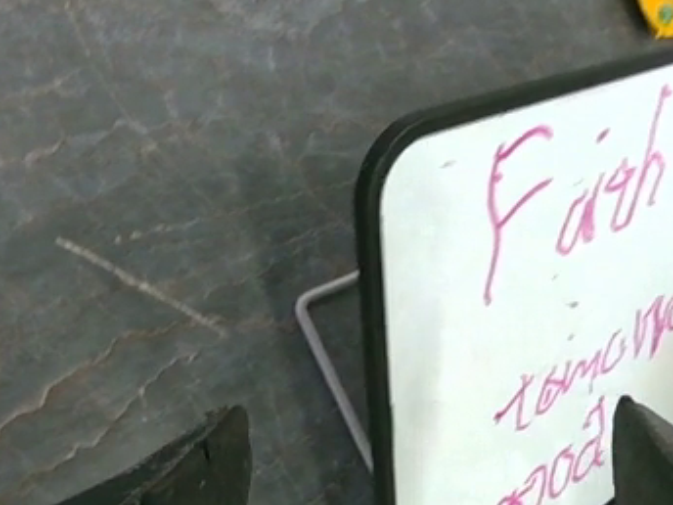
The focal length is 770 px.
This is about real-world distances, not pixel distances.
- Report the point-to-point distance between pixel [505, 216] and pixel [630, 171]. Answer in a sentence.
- Taking depth into account, pixel [505, 216] and pixel [630, 171] are 0.066 m apart.
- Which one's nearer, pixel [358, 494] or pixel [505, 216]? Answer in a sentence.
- Between pixel [358, 494] and pixel [505, 216], the one that comes first in depth is pixel [505, 216].
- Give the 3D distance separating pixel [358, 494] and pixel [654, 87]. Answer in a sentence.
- Going straight from pixel [358, 494] to pixel [654, 87] covers 0.195 m.
